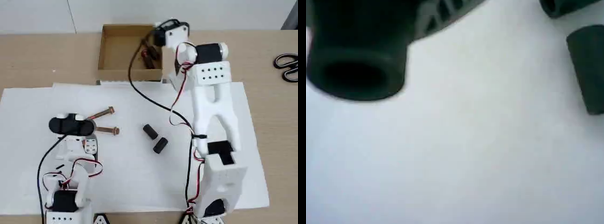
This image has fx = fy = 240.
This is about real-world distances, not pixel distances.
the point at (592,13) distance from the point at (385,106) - 8.6 inches
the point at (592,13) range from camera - 9.0 inches
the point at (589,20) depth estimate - 9.0 inches
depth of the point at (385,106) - 9.3 inches
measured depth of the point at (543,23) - 9.0 inches
